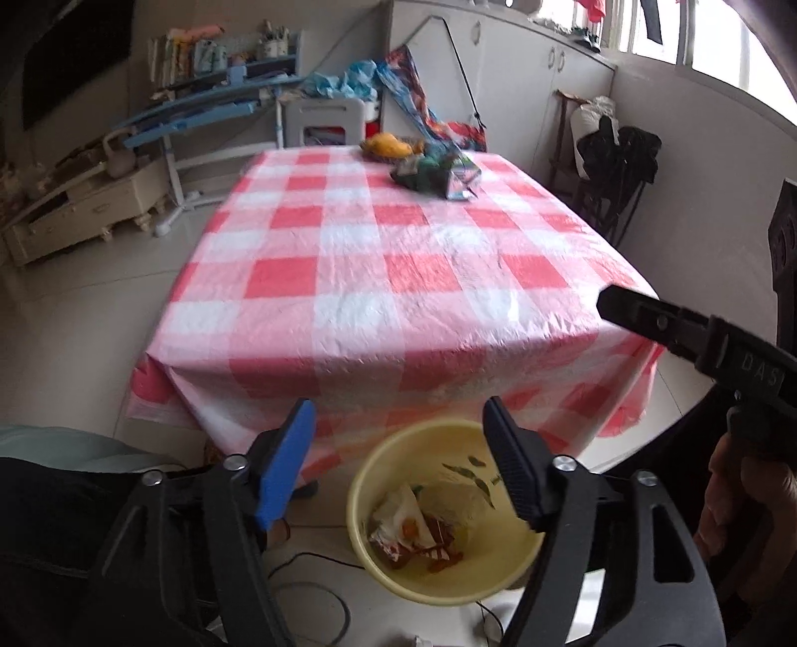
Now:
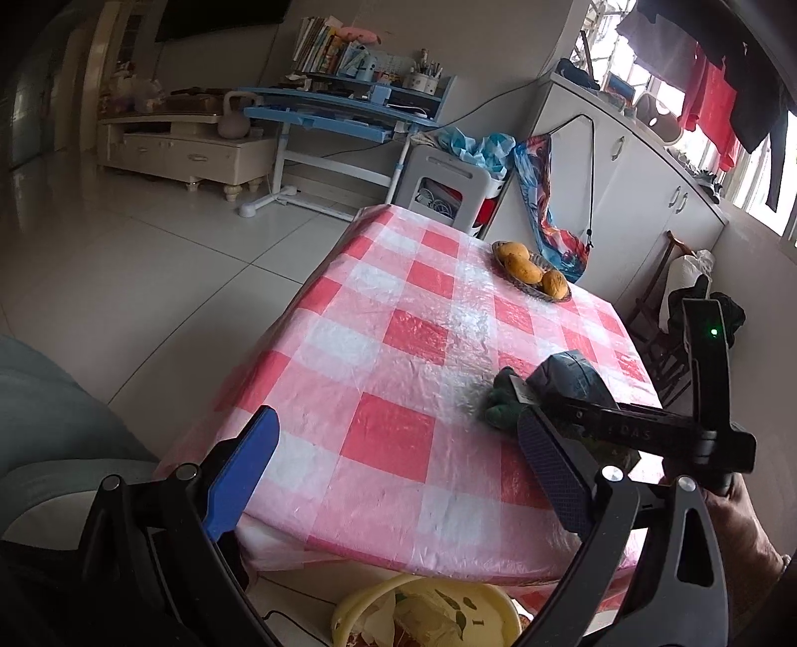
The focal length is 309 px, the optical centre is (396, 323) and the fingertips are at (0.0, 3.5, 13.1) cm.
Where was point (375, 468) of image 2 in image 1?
[272, 297]
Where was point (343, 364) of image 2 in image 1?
[238, 250]
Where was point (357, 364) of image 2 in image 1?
[249, 247]
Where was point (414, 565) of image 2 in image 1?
[319, 355]
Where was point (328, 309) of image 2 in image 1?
[222, 227]
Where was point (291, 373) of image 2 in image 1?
[200, 270]
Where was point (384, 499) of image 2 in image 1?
[281, 314]
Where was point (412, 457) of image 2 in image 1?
[302, 283]
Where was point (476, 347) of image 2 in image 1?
[351, 208]
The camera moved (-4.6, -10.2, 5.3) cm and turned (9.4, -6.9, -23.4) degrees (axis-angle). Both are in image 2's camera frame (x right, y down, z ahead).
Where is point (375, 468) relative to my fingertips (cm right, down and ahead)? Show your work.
In image 1: (272, 297)
Lens distortion: too large to triangulate
Depth ≈ 17.3 cm
Right of the camera ≈ -1.2 cm
Down from the camera ≈ 8.8 cm
Offset = (right, down, depth) - fingertips = (-1.2, 8.8, 17.3) - (0.0, 3.5, 13.1) = (-1.2, 5.3, 4.2) cm
Between the fingers? no
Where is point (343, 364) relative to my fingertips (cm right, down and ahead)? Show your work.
In image 1: (238, 250)
Lens distortion: too large to triangulate
Depth ≈ 22.7 cm
Right of the camera = (x - centre x) · depth / focal length = (343 - 396) · 22.7 / 309 = -3.9 cm
Down from the camera = (y - centre y) · depth / focal length = (364 - 323) · 22.7 / 309 = 3.0 cm
Offset = (right, down, depth) - fingertips = (-3.9, 3.0, 22.7) - (0.0, 3.5, 13.1) = (-3.9, -0.5, 9.6) cm
Between the fingers? no
